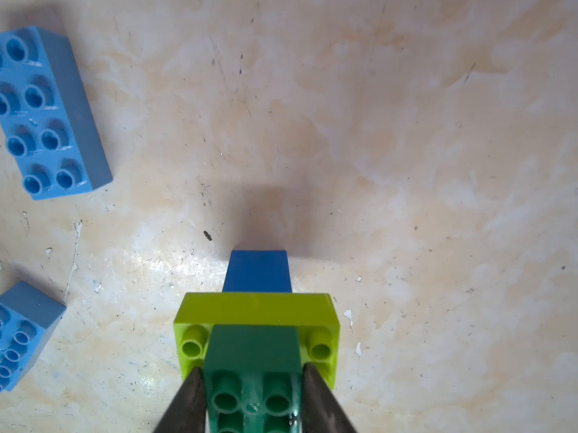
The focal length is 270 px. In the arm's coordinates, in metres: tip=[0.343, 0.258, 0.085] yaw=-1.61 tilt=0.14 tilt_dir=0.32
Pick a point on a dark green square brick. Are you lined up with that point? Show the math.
Dark green square brick: at (253, 366)
Where the gripper would land: (253, 381)
Offset right in the picture ≈ 0.000 m
Offset up in the picture ≈ 0.013 m
Picture right, in the arm's axes = (cos(yaw), sin(yaw)) = (cos(-1.61), sin(-1.61)) = (-0.039, -0.999)
Picture up, in the arm's axes = (-sin(yaw), cos(yaw)) = (0.999, -0.039)
Move = offset right × picture right + offset up × picture up = 0.000 × (-0.039, -0.999) + 0.013 × (0.999, -0.039) = (0.013, -0.001) m
Goal = tip + move = (0.343, 0.258) + (0.013, -0.001) = (0.356, 0.257) m
Length of the move = √(0.013² + (-0.001)²) = 0.013 m
Lined up (within 0.02 m)? 0.013 < 0.02, so yes
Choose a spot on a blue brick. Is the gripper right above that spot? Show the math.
Blue brick: at (257, 271)
Where the gripper would land: (253, 381)
Offset right in the picture ≈ -0.001 m
Offset up in the picture ≈ 0.014 m
Picture right, in the arm's axes = (cos(yaw), sin(yaw)) = (cos(-1.61), sin(-1.61)) = (-0.039, -0.999)
Picture up, in the arm's axes = (-sin(yaw), cos(yaw)) = (0.999, -0.039)
Move = offset right × picture right + offset up × picture up = -0.001 × (-0.039, -0.999) + 0.014 × (0.999, -0.039) = (0.014, 0.000) m
Goal = tip + move = (0.343, 0.258) + (0.014, 0.000) = (0.357, 0.258) m
Length of the move = √(0.014² + 0.000²) = 0.014 m
Lined up (within 0.02 m)? 0.014 < 0.02, so yes
